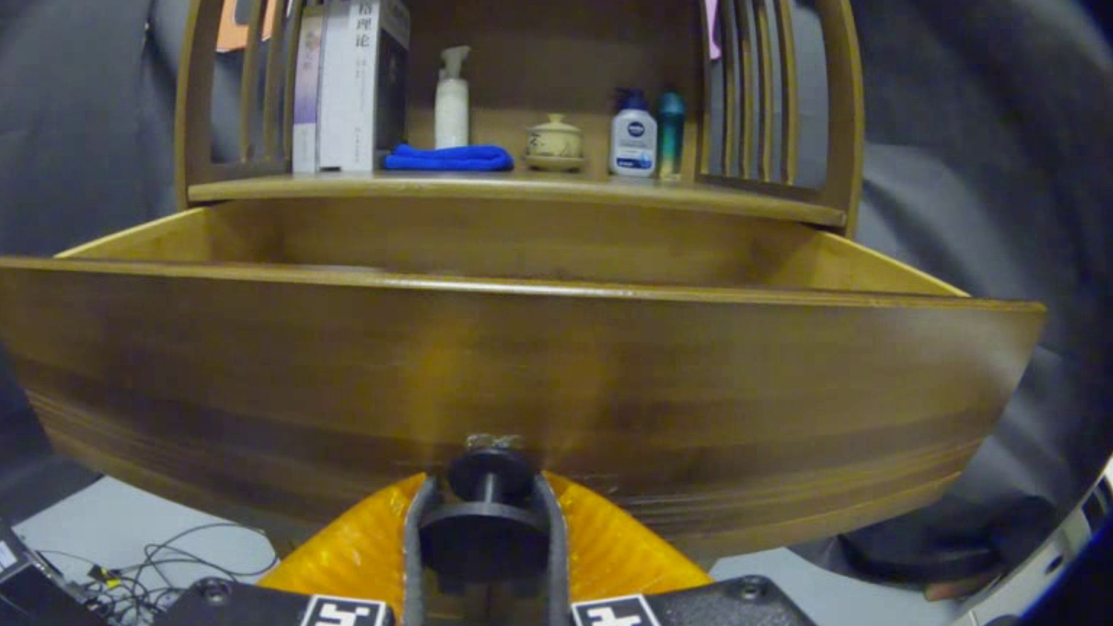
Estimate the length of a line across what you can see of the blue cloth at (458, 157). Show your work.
Real size: about 14.1 cm
Edge pixels: (385, 157), (511, 157)
Apparent size = 511 - 385 = 126 px
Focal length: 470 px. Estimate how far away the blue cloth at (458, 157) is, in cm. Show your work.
Distance = focal length * real size / apparent size = 470 * 14.1 / 126 = 52.6 cm
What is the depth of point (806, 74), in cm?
73.7
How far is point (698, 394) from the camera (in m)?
0.134
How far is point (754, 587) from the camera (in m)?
0.056
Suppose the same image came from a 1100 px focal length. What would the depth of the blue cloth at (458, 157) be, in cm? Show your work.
Distance = focal length * real size / apparent size = 1100 * 14.1 / 126 = 123.1 cm
